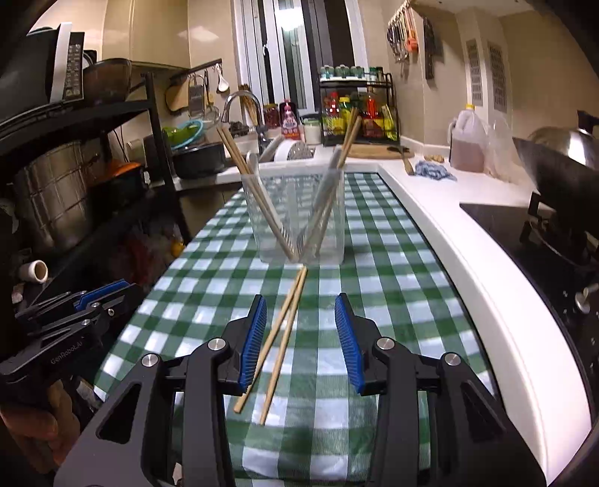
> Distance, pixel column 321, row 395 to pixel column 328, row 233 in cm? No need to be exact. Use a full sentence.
A string stretched from pixel column 321, row 395 to pixel column 328, row 233 would measure 22 centimeters.
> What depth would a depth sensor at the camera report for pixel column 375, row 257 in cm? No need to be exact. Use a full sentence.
The distance between the camera and pixel column 375, row 257 comes out to 36 centimeters.
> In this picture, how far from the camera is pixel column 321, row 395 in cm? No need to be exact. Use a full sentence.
The camera is separated from pixel column 321, row 395 by 19 centimeters.
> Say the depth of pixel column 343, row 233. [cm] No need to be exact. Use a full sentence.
The camera is separated from pixel column 343, row 233 by 34 centimeters.
